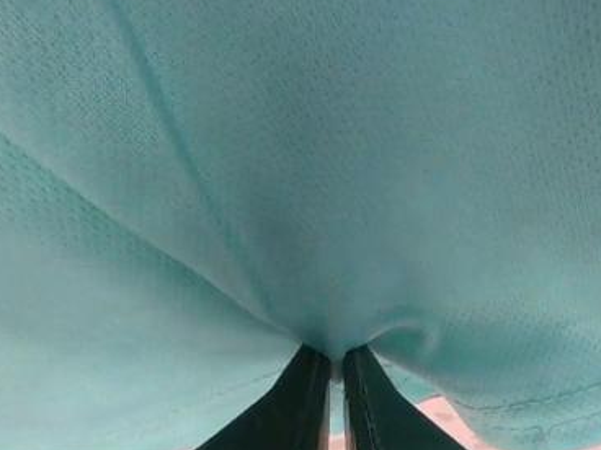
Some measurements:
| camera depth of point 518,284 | 14 centimetres |
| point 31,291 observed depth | 13 centimetres |
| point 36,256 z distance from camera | 13 centimetres |
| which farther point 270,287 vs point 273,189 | point 270,287 |
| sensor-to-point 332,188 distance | 12 centimetres |
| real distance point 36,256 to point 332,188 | 6 centimetres |
